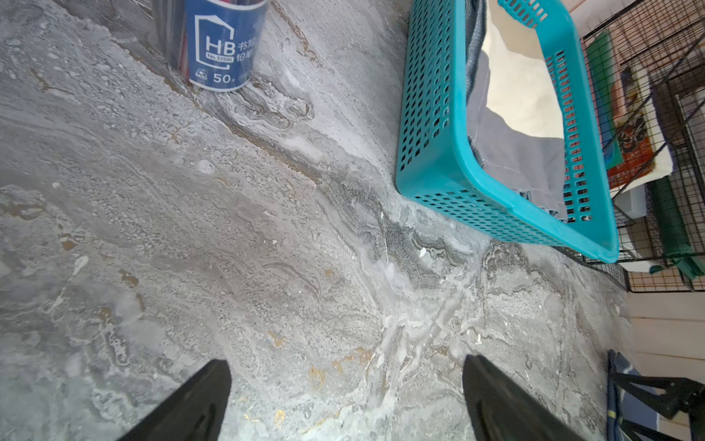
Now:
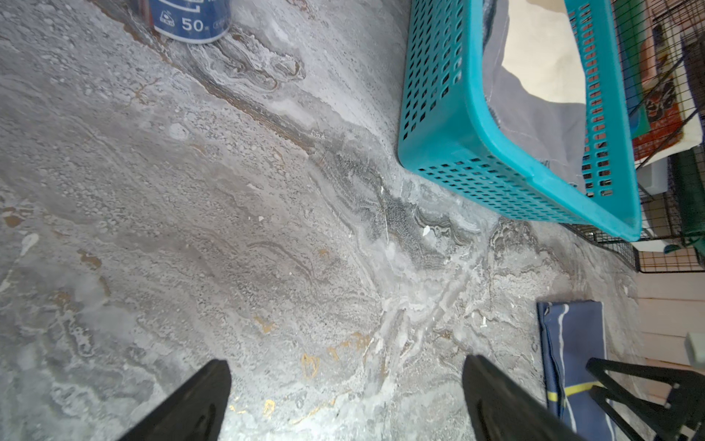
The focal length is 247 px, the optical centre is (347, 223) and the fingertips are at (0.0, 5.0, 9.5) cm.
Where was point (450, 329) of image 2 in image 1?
[446, 345]
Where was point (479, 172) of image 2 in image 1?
[469, 201]
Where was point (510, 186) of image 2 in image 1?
[497, 213]
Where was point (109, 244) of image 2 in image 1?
[145, 265]
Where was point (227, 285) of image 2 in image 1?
[244, 302]
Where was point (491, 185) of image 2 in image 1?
[480, 212]
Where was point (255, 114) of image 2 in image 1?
[271, 150]
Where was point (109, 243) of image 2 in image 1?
[145, 264]
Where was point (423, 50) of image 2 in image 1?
[417, 94]
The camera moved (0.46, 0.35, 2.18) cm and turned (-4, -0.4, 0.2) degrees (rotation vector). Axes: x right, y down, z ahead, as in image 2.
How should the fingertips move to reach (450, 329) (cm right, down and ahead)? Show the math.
In image 1: (446, 345)
Lens distortion: small
Corrected for the turn = (446, 345) rotated by (4, 0.4, -0.2) degrees = (445, 324)
Disparity in x = 445 - 450 = -5 px, too small to triangulate
Estimated depth ≈ 24.0 cm
Right of the camera ≈ 10.0 cm
Down from the camera ≈ 9.6 cm
Offset = (right, down, depth) - fingertips = (10.0, 9.6, 24.0) - (0.0, 5.0, 9.5) = (10.0, 4.6, 14.5) cm
Would closing now pinch that exact spot? no
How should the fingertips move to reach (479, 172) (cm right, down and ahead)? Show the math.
In image 1: (469, 201)
Lens distortion: small, but non-square pixels can throw off triangulation
Estimated depth ≈ 19.5 cm
Right of the camera ≈ 10.4 cm
Down from the camera ≈ -3.7 cm
Offset = (right, down, depth) - fingertips = (10.4, -3.7, 19.5) - (0.0, 5.0, 9.5) = (10.4, -8.7, 10.0) cm
Would closing now pinch that exact spot? no
